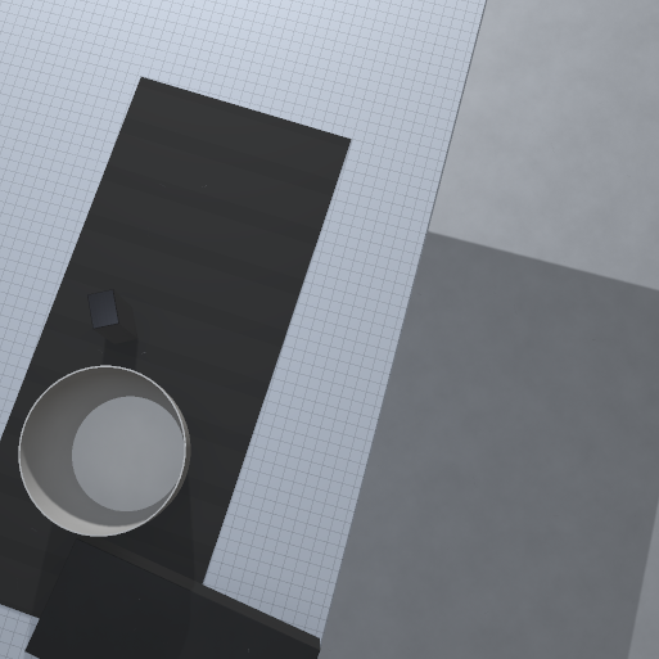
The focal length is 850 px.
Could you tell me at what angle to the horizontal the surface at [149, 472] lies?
roughly 0°
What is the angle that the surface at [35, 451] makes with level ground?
roughly 85°
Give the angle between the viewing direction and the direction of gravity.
roughly 10°
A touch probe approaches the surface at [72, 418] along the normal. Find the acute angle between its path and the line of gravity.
roughly 76°
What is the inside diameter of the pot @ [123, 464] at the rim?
roughly 148 mm
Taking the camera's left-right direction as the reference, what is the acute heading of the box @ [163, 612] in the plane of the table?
roughly 23°
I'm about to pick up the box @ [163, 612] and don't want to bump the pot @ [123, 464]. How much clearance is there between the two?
roughly 16 mm
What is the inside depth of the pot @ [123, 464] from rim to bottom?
roughly 113 mm
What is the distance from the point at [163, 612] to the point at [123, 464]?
roughly 157 mm
